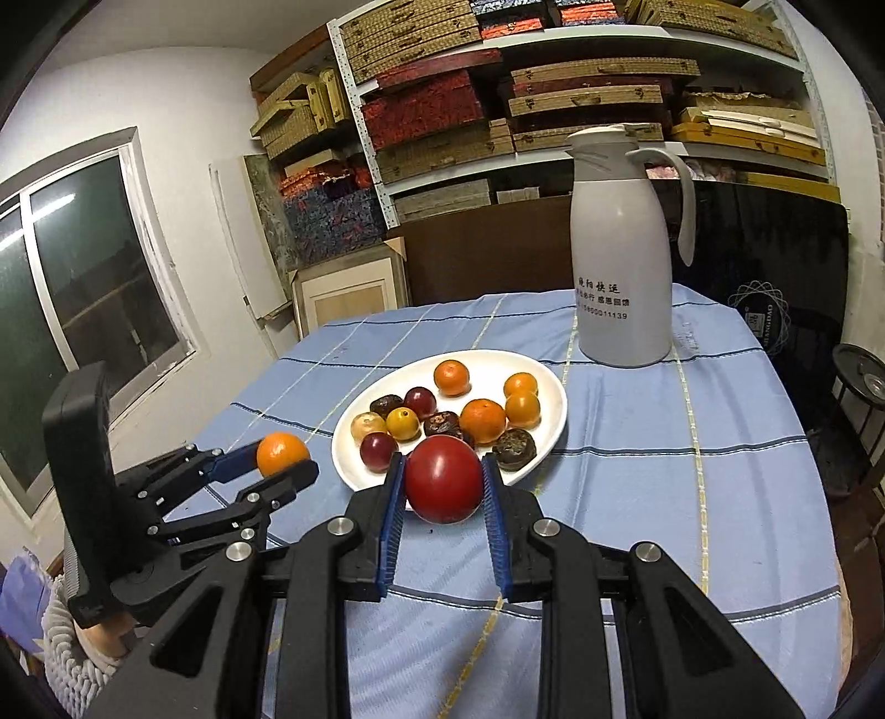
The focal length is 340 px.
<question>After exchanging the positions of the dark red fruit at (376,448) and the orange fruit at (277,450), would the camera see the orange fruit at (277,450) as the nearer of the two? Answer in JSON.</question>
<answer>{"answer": "no"}</answer>
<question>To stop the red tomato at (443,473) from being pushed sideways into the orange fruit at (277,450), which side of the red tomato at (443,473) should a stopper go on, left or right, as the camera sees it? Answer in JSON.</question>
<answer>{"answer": "left"}</answer>
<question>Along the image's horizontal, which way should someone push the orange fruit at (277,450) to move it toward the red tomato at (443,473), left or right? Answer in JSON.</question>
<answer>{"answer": "right"}</answer>
